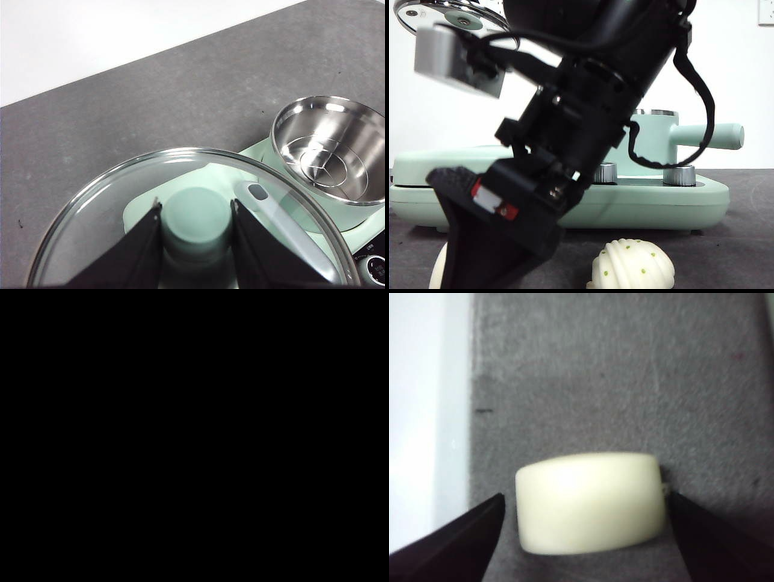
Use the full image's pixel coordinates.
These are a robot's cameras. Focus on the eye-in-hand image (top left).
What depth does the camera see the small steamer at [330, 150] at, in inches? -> 14.7 inches
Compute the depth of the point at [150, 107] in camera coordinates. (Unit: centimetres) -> 55.1 centimetres
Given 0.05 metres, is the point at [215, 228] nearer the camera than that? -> no
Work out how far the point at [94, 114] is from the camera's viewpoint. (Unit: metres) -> 0.539 metres
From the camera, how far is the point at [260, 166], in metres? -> 0.185 metres
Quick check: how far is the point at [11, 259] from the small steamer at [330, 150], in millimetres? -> 459 millimetres
